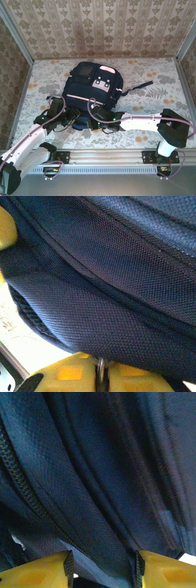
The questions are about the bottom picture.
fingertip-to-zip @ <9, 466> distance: 6.6 centimetres
